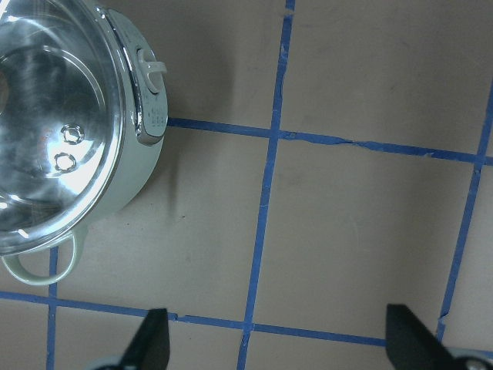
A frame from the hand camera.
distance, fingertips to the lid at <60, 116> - 319 mm
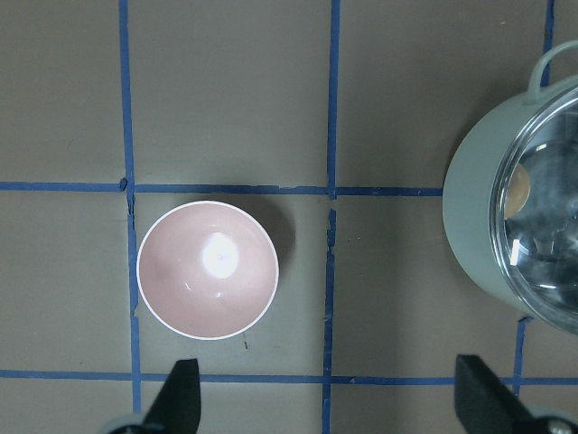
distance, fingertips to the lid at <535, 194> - 395 mm
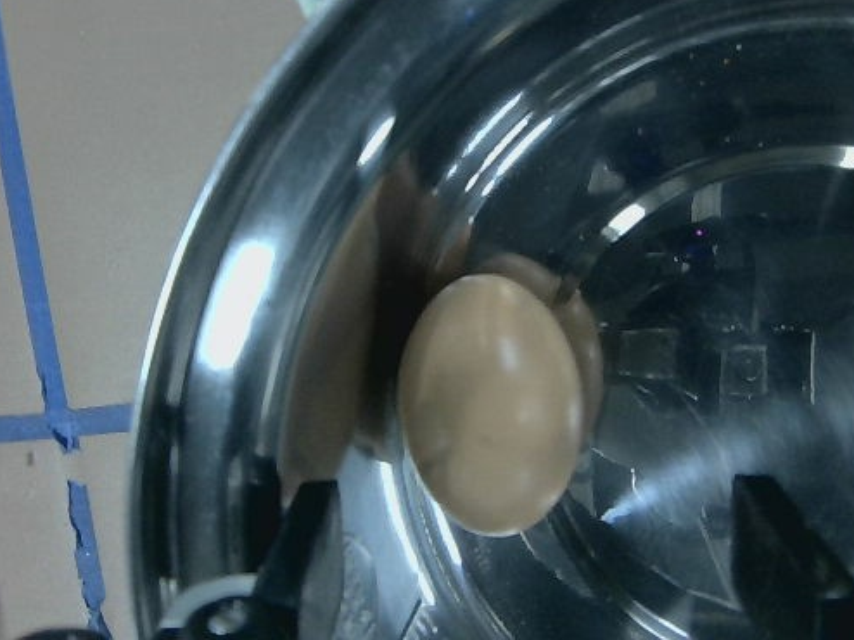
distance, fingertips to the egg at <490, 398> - 29 mm
